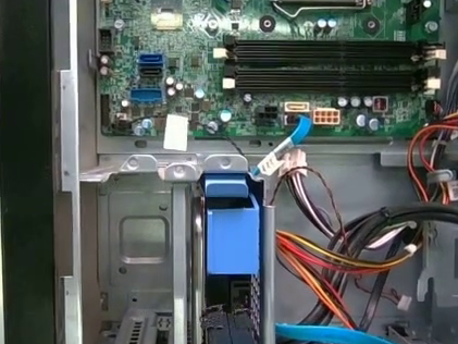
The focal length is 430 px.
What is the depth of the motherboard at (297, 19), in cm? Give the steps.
Real span ≈ 24.4 cm
Edge pixels: (99, 19), (438, 19)
Span in the image = 438 - 99 = 339 px
Depth = focal length · real span / span in the image = 430 · 24.4 / 339 = 30.9 cm
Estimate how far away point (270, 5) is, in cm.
30.6
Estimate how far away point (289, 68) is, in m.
0.305
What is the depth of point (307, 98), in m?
0.306
